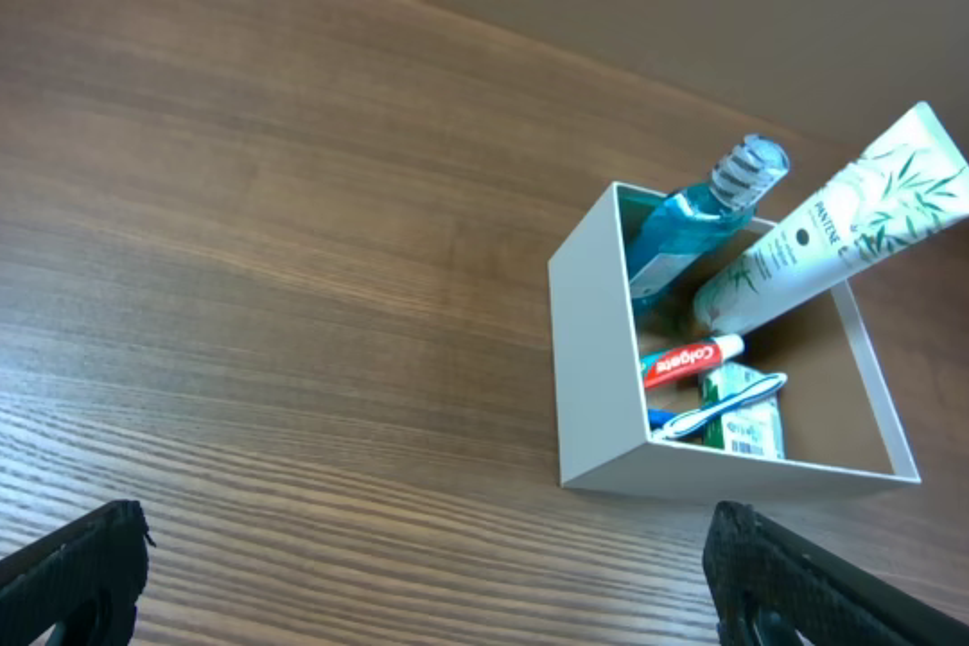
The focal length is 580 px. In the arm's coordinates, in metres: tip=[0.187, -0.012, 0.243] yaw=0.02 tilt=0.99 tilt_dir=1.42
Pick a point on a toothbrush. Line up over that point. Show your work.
Toothbrush: pixel (689, 420)
Going straight down, the gripper lands at: (300, 612)
Offset right in the picture ≈ 0.254 m
Offset up in the picture ≈ 0.127 m
Picture right, in the arm's axes = (cos(yaw), sin(yaw)) = (cos(0.02), sin(0.02)) = (1.000, 0.020)
Picture up, in the arm's axes = (-sin(yaw), cos(yaw)) = (-0.020, 1.000)
Move = offset right × picture right + offset up × picture up = 0.254 × (1.000, 0.020) + 0.127 × (-0.020, 1.000) = (0.251, 0.132) m
Goal = tip + move = (0.187, -0.012) + (0.251, 0.132) = (0.438, 0.120) m
Distance to move = √(0.251² + 0.132²) = 0.284 m
Already lined up (within 0.02 m)? 0.284 ≥ 0.02, so no
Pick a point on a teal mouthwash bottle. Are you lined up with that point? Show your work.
Teal mouthwash bottle: pixel (702, 214)
Going straight down, the gripper lands at: (300, 612)
Offset right in the picture ≈ 0.204 m
Offset up in the picture ≈ 0.216 m
Picture right, in the arm's axes = (cos(yaw), sin(yaw)) = (cos(0.02), sin(0.02)) = (1.000, 0.020)
Picture up, in the arm's axes = (-sin(yaw), cos(yaw)) = (-0.020, 1.000)
Move = offset right × picture right + offset up × picture up = 0.204 × (1.000, 0.020) + 0.216 × (-0.020, 1.000) = (0.200, 0.220) m
Goal = tip + move = (0.187, -0.012) + (0.200, 0.220) = (0.387, 0.208) m
Distance to move = √(0.200² + 0.220²) = 0.297 m
Lined up (within 0.02 m)? 0.297 ≥ 0.02, so no
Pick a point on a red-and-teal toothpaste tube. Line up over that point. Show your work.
Red-and-teal toothpaste tube: pixel (666, 366)
Going straight down, the gripper lands at: (300, 612)
Offset right in the picture ≈ 0.242 m
Offset up in the picture ≈ 0.167 m
Picture right, in the arm's axes = (cos(yaw), sin(yaw)) = (cos(0.02), sin(0.02)) = (1.000, 0.020)
Picture up, in the arm's axes = (-sin(yaw), cos(yaw)) = (-0.020, 1.000)
Move = offset right × picture right + offset up × picture up = 0.242 × (1.000, 0.020) + 0.167 × (-0.020, 1.000) = (0.239, 0.172) m
Goal = tip + move = (0.187, -0.012) + (0.239, 0.172) = (0.426, 0.160) m
Distance to move = √(0.239² + 0.172²) = 0.294 m
Already lined up (within 0.02 m)? 0.294 ≥ 0.02, so no
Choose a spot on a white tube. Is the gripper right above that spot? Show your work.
White tube: pixel (905, 191)
Going straight down, the gripper lands at: (300, 612)
Offset right in the picture ≈ 0.298 m
Offset up in the picture ≈ 0.213 m
Picture right, in the arm's axes = (cos(yaw), sin(yaw)) = (cos(0.02), sin(0.02)) = (1.000, 0.020)
Picture up, in the arm's axes = (-sin(yaw), cos(yaw)) = (-0.020, 1.000)
Move = offset right × picture right + offset up × picture up = 0.298 × (1.000, 0.020) + 0.213 × (-0.020, 1.000) = (0.294, 0.219) m
Goal = tip + move = (0.187, -0.012) + (0.294, 0.219) = (0.481, 0.207) m
Distance to move = √(0.294² + 0.219²) = 0.367 m
Lined up (within 0.02 m)? 0.367 ≥ 0.02, so no
